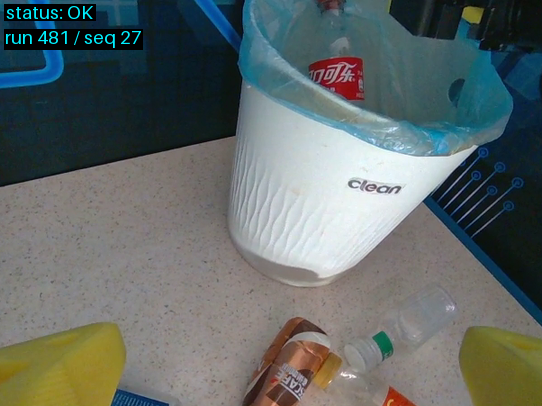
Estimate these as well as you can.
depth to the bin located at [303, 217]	14.2 inches.
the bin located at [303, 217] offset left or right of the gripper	Right 0.5 inches.
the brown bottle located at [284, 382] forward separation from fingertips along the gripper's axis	6.8 inches.
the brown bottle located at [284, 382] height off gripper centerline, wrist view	Down 9.5 inches.
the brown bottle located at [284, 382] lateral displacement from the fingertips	Left 0.2 inches.
